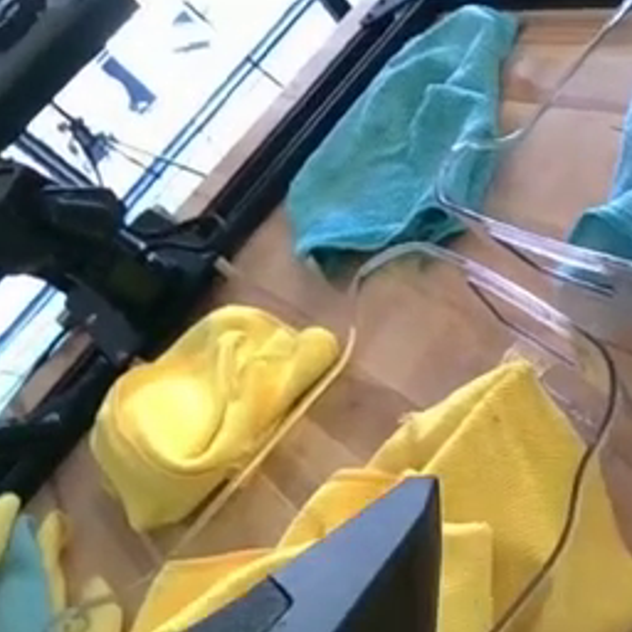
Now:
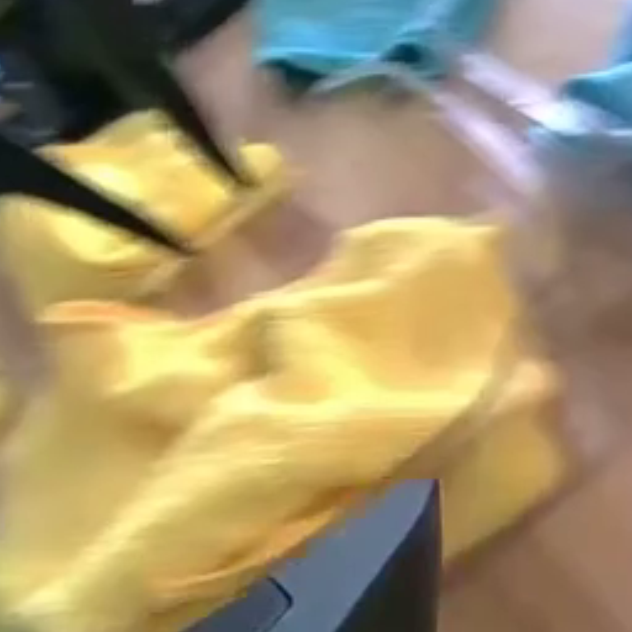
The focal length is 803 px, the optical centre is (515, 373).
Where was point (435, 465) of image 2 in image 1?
[525, 610]
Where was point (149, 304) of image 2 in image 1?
[238, 501]
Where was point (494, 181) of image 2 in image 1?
[532, 325]
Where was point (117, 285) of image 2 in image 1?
[207, 487]
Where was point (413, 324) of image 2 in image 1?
[480, 477]
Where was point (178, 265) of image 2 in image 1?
[259, 458]
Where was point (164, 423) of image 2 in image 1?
hidden
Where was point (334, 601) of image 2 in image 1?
on the gripper
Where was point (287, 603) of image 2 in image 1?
on the gripper
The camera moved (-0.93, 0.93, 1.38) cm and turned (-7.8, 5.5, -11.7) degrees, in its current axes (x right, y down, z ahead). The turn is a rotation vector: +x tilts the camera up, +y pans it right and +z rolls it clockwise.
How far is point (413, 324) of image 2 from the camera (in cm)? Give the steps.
Match in image 1: (480, 477)
Lens distortion: small
Without the rotation = (480, 477) rotated by (7.8, -5.5, 11.7) degrees = (394, 351)
Disparity in y = 351 − 324 = 27 px
Pixels from centre = 351 − 373 = -22 px
Depth = (focal length × move down − pixels from centre × move ahead) ÷ disparity = (803 × 0.93 − (-22) × 1.38) ÷ 27 = (746.79 − (-30.36)) ÷ 27 = 777.15 ÷ 27 = 28.8 cm
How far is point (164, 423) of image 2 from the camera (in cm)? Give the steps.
Match in image 1: hidden, so can't triangulate
Depth ≈ 28.4 cm
